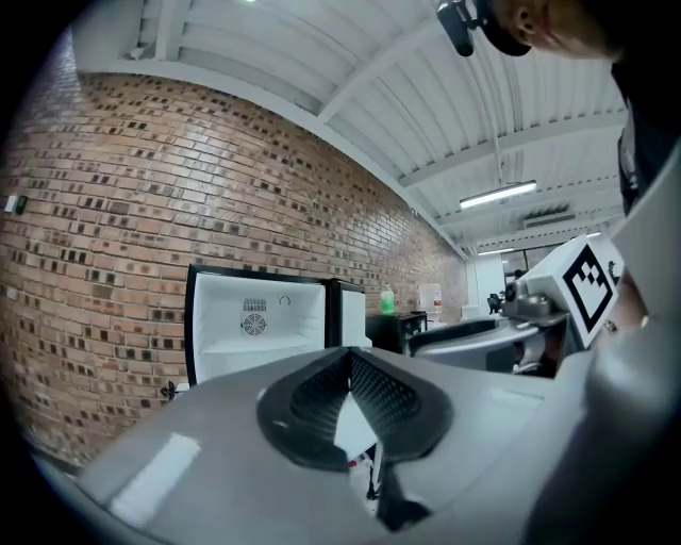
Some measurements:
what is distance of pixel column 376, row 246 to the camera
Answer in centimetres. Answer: Somewhere near 143.4 centimetres.
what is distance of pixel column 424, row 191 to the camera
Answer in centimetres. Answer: Somewhere near 242.6 centimetres.
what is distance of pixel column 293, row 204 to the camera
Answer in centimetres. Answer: Somewhere near 92.0 centimetres.
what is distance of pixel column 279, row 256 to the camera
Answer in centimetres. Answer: Somewhere near 83.3 centimetres.
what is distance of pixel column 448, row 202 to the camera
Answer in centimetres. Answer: Somewhere near 267.5 centimetres.
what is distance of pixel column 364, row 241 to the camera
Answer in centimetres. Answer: Somewhere near 133.3 centimetres.
